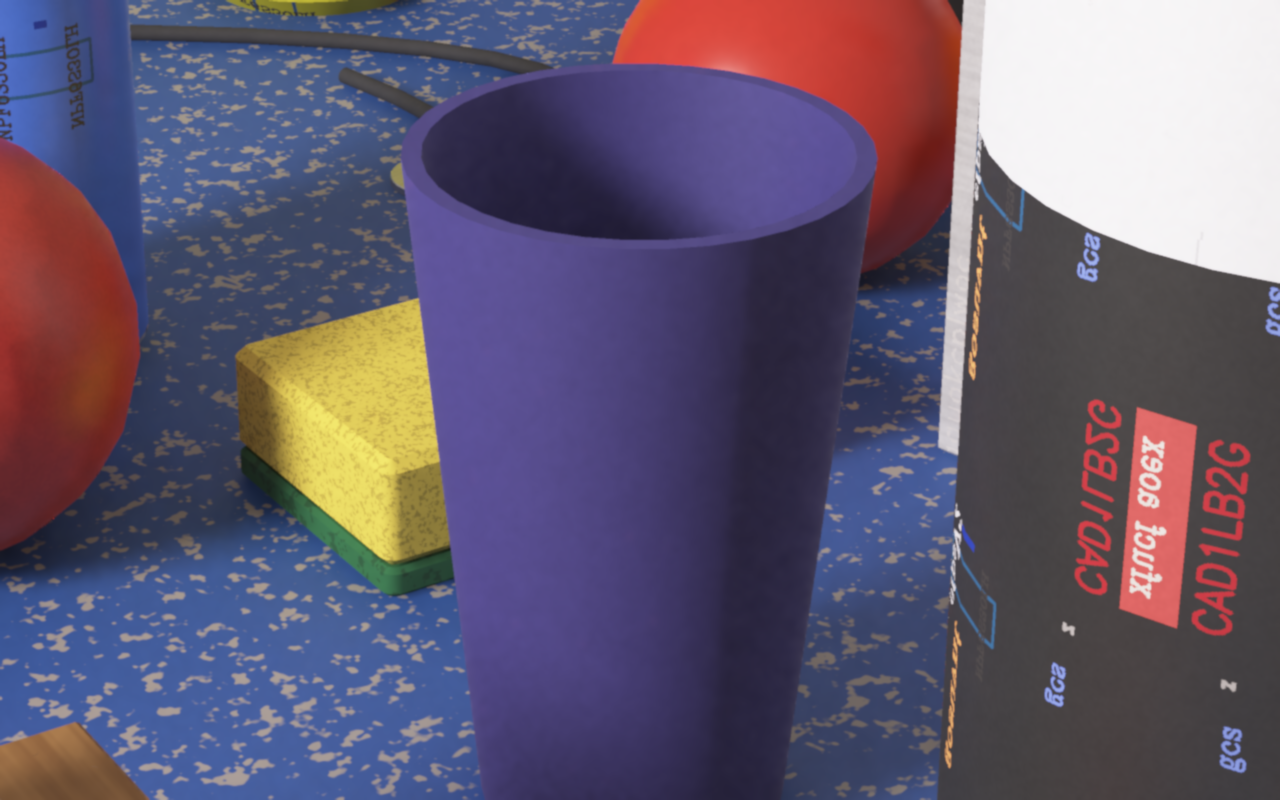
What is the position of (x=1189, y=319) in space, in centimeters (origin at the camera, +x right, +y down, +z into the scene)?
(5.9, -0.9, 35.9)

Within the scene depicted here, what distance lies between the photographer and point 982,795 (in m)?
0.410

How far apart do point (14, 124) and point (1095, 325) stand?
1.049 feet

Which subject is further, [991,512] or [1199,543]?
[991,512]

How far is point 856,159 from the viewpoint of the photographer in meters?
0.494

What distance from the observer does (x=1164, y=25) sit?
0.347 m

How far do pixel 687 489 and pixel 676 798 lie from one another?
0.058m

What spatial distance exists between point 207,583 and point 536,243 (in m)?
0.158

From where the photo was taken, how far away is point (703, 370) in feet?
1.560

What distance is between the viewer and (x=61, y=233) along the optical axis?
22.82 inches

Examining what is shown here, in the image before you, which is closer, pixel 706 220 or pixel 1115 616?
pixel 1115 616

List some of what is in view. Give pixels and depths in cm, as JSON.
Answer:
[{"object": "cup", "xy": [636, 412], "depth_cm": 47.8}]

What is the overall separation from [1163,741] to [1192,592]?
0.067 feet

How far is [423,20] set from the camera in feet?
2.804

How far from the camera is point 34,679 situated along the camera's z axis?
57.1 centimetres

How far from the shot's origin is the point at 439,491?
23.28 inches

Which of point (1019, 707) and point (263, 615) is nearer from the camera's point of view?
point (1019, 707)

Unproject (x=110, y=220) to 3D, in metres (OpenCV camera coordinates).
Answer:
(-0.104, -0.035, 0.657)
